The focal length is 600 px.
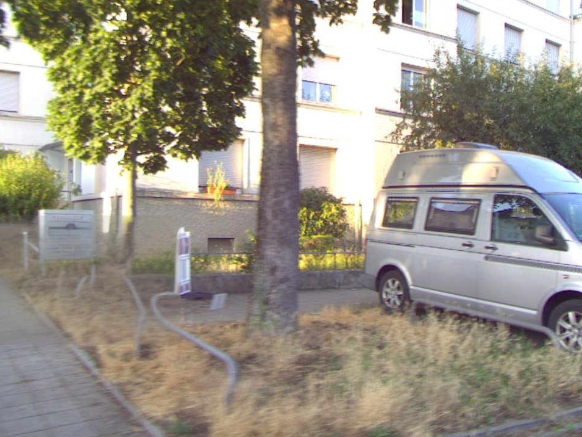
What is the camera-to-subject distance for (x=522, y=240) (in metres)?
7.32

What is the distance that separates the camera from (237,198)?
1876 cm

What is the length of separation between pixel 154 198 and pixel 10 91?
10.2 meters

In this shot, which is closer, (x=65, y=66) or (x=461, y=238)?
(x=461, y=238)

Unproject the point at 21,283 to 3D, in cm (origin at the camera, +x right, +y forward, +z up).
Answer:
(-412, 901, -95)

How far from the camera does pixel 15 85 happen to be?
2329 cm

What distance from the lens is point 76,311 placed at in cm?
914

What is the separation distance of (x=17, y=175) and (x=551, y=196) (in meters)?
11.9

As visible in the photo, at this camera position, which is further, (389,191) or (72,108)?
(72,108)

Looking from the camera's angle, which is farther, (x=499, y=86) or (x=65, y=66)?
(x=499, y=86)

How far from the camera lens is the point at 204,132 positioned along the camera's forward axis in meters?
13.6

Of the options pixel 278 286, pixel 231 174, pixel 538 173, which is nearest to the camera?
pixel 278 286

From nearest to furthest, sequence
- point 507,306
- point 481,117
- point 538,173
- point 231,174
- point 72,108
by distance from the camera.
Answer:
point 507,306 → point 538,173 → point 72,108 → point 481,117 → point 231,174

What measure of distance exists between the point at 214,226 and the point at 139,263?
29.6ft

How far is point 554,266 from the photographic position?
6871mm

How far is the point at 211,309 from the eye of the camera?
328 inches

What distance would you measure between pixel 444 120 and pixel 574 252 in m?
12.4

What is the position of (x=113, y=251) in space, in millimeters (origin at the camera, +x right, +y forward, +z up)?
(-2374, 7926, -426)

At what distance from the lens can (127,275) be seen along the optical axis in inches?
382

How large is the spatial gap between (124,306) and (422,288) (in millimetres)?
4191

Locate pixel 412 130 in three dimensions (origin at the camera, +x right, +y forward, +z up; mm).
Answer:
(3655, 18298, 2566)

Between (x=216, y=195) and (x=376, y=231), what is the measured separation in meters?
9.41

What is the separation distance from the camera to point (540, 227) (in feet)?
23.0
